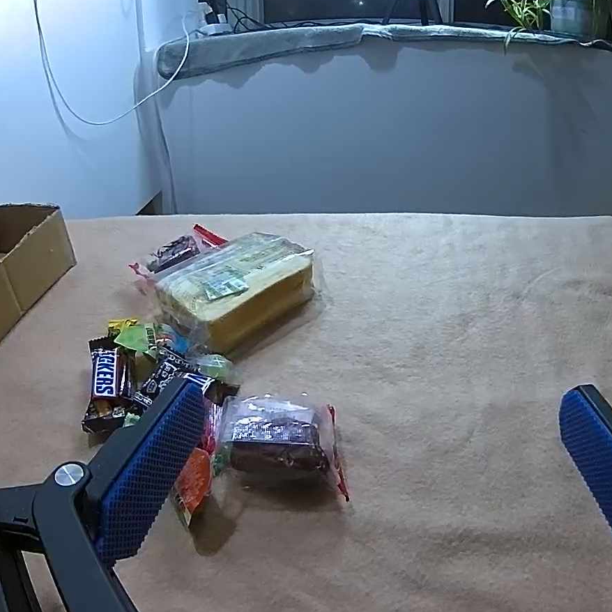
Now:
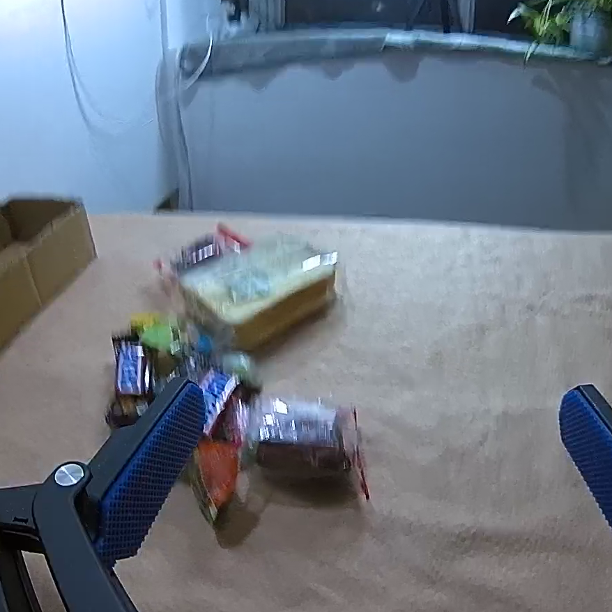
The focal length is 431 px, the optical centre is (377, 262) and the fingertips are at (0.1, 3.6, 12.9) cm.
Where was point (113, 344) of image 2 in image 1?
[89, 348]
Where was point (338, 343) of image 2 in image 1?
[316, 339]
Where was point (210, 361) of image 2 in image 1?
[186, 362]
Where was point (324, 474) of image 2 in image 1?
[300, 475]
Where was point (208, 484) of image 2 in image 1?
[181, 489]
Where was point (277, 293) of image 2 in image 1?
[252, 290]
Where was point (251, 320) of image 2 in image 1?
[225, 319]
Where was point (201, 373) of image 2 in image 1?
[177, 374]
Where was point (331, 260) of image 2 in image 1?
[307, 253]
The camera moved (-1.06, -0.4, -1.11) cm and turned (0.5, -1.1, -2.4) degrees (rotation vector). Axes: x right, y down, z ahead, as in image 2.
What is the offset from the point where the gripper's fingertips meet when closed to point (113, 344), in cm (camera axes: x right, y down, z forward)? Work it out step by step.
Match in image 1: (89, 348)
Lens distortion: too large to triangulate
Depth by eye: about 26.6 cm
Right of the camera: about -19.2 cm
Down from the camera: about 6.0 cm
Offset = (right, down, depth) - fingertips = (-19.2, 6.0, 26.6) - (0.1, 3.6, 12.9) = (-19.3, 2.4, 13.7) cm
Between the fingers? no
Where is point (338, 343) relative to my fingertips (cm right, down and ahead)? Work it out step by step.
Match in image 1: (316, 339)
Lens distortion: small
With the camera's turn undone = (316, 339) rotated by (-0.5, 1.1, 2.4) degrees = (321, 340)
Shift in x = 321 - 338 = -17 px
Pixels from centre = 321 - 377 = -56 px
Depth = (focal length * move right - pixels from centre * move ahead) / shift = (431 * (-1.06) - (-56) * (-1.11)) / (-17) = (-456.86 - 62.16) / (-17) = -519.02 / (-17) = 30.5 cm
Right of the camera = (x - centre x) * depth / focal length = (338 - 377) * 30.5 / 431 = -2.8 cm
Down from the camera = (y - centre y) * depth / focal length = (343 - 262) * 30.5 / 431 = 5.7 cm
Offset = (right, down, depth) - fingertips = (-2.8, 5.7, 30.5) - (0.1, 3.6, 12.9) = (-2.9, 2.1, 17.6) cm
Between the fingers? no
